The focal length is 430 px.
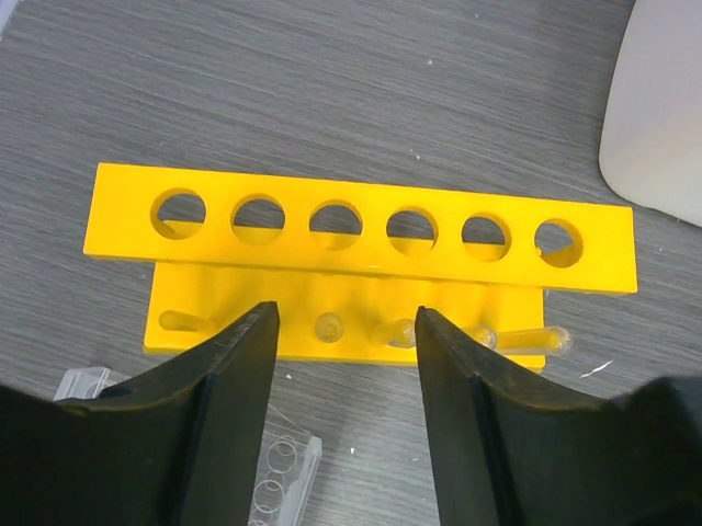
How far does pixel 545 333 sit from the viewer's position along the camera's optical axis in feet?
0.61

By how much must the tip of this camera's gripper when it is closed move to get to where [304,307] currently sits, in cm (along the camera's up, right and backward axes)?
(-0.7, -2.5, -9.6)

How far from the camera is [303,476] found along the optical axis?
0.791 ft

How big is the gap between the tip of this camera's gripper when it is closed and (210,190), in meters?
0.08

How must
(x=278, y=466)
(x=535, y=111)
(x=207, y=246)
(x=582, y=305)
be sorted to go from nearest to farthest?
(x=207, y=246) < (x=278, y=466) < (x=582, y=305) < (x=535, y=111)

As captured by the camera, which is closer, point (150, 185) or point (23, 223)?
point (150, 185)

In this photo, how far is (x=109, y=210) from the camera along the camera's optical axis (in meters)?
0.17

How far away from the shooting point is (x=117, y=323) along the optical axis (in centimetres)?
24.8

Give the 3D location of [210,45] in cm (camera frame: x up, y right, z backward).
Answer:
(14.8, -9.5, -28.6)

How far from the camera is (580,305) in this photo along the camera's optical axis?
27.4 cm

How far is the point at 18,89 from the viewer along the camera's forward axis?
0.27m

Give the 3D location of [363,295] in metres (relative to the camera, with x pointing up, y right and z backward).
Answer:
(-0.017, 0.007, -0.250)

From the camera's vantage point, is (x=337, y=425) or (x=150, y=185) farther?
(x=337, y=425)

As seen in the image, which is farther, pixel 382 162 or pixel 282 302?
pixel 382 162

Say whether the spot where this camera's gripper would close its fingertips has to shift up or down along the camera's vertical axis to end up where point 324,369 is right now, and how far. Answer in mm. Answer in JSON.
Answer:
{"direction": "down", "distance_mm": 45}

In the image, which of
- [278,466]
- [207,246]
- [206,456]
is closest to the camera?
[206,456]

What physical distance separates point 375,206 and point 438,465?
10.0cm

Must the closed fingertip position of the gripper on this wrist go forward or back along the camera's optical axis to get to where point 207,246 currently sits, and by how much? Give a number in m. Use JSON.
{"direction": "forward", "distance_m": 0.021}

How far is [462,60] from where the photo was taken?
0.986ft

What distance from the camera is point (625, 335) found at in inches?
10.72

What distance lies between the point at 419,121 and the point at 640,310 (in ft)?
0.62

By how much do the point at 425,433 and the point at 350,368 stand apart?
0.189ft

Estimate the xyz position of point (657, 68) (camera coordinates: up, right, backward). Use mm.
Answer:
(121, 188, -261)

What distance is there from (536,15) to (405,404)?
0.29 metres

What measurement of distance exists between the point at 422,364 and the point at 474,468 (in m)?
0.06

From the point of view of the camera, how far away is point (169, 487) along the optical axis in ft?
0.22

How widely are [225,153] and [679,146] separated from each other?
259 mm
